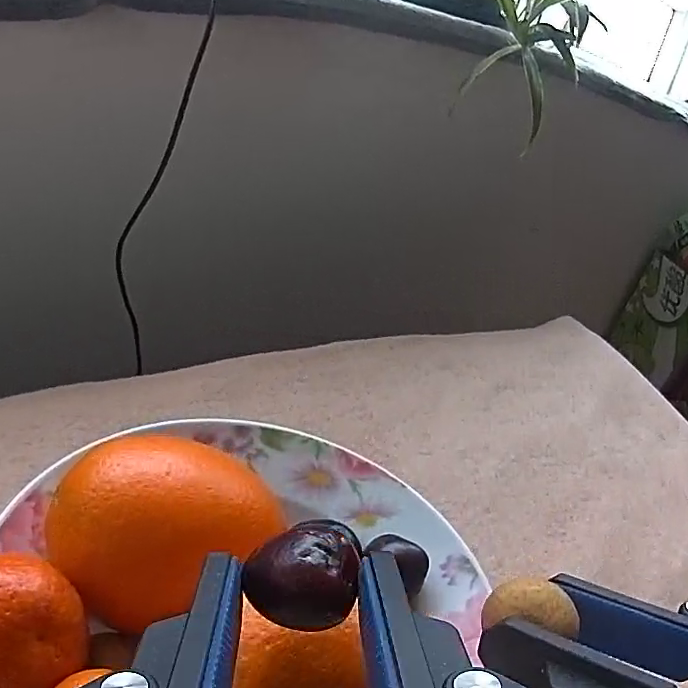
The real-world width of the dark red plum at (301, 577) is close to 2 cm.
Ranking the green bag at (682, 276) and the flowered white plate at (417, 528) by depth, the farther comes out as the green bag.
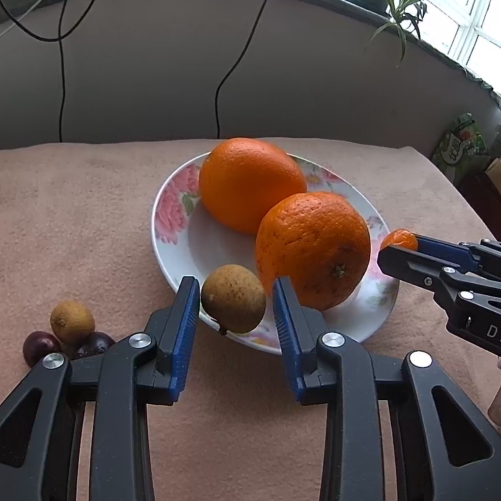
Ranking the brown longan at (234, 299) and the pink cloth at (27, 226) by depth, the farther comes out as the pink cloth.
